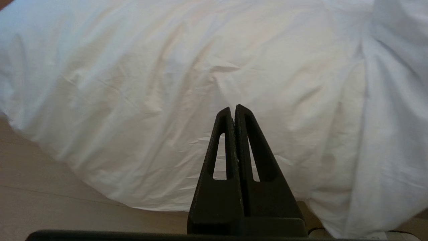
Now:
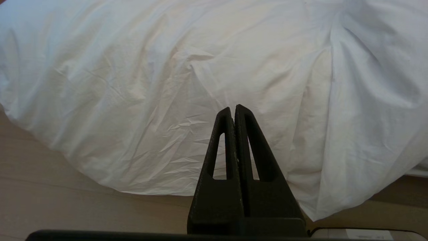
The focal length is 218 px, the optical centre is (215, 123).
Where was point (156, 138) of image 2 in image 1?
[173, 152]
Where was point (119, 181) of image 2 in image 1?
[130, 196]
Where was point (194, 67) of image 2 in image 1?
[218, 79]
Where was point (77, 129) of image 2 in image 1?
[86, 141]
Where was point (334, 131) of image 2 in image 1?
[369, 150]
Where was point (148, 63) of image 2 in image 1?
[166, 74]
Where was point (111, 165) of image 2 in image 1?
[122, 180]
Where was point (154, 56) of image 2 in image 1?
[174, 66]
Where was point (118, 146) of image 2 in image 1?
[130, 160]
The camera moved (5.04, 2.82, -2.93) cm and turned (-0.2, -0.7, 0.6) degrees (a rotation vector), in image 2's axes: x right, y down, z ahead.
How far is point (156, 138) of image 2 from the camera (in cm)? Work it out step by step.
Same point in image 1: (173, 152)
Lens distortion: small
Corrected for the turn = (173, 152) rotated by (0.2, 0.7, -0.6) degrees = (176, 152)
Shift in x = 176 − 156 = 20 px
Pixels from centre = 176 − 215 = -39 px
Depth = (focal length × move right − pixels from centre × move ahead) ÷ shift = (218 × 5.04 − (-39) × (-2.93)) ÷ 20 = (1098.72 − 114.27) ÷ 20 = 984.45 ÷ 20 = 49.2 cm
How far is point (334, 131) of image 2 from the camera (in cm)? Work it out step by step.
Same point in image 1: (369, 150)
Lens distortion: small
Corrected for the turn = (369, 150) rotated by (0.2, 0.7, -0.6) degrees = (373, 148)
Shift in x = 373 − 334 = 39 px
Pixels from centre = 373 − 215 = 158 px
Depth = (focal length × move right − pixels from centre × move ahead) ÷ shift = (218 × 5.04 − 158 × (-2.93)) ÷ 39 = (1098.72 − (-462.94)) ÷ 39 = 1561.66 ÷ 39 = 40.0 cm
